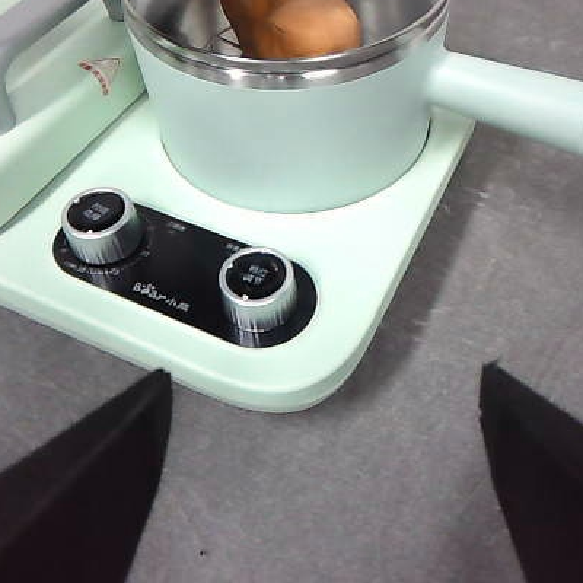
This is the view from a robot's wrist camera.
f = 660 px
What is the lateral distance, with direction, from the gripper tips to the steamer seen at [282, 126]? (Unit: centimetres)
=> From here, 1.8 centimetres to the left.
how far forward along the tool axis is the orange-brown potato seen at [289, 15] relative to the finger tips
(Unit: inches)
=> Roughly 8.8 inches.
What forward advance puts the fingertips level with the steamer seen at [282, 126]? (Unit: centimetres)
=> 18.4 centimetres.
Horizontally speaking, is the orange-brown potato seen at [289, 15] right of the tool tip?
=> nope
